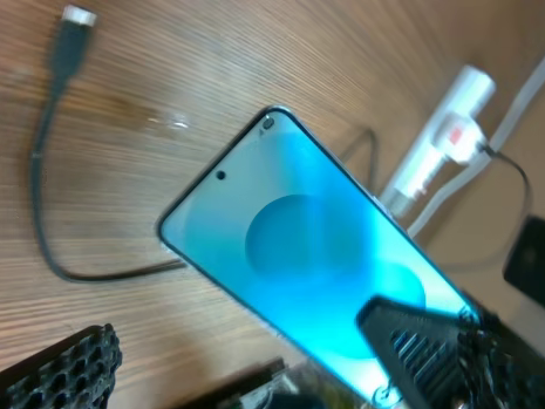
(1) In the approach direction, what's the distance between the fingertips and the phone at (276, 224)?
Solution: The phone at (276, 224) is 62 mm ahead.
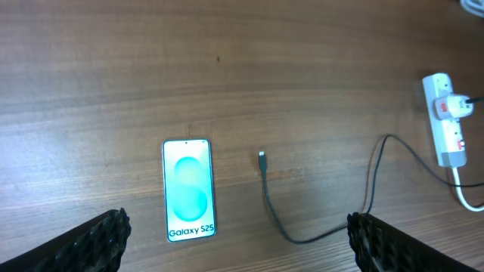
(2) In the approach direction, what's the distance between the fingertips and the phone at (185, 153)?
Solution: The phone at (185, 153) is 245 mm ahead.
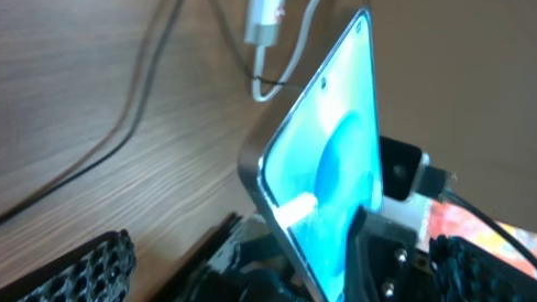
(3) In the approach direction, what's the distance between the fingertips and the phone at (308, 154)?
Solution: The phone at (308, 154) is 20 mm ahead.
